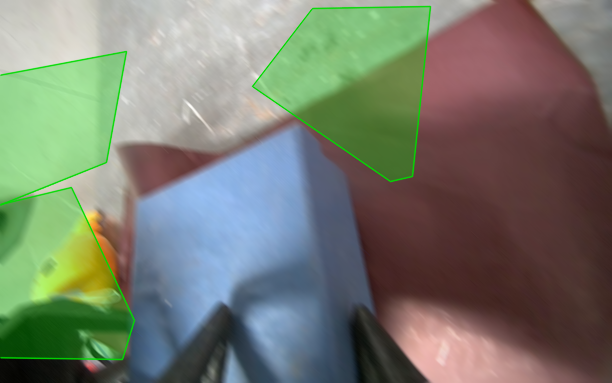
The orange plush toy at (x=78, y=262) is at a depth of 313 millimetres.
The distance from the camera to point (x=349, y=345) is 79 millimetres.
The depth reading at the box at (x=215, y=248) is 103 millimetres.
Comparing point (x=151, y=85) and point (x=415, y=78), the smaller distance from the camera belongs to point (x=415, y=78).
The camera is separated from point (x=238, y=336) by 88 millimetres.
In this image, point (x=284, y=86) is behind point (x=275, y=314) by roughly 102 millimetres.
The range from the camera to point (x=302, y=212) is 83 millimetres.
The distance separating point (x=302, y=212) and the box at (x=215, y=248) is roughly 49 millimetres.
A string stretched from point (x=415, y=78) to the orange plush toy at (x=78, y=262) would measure 458 millimetres.
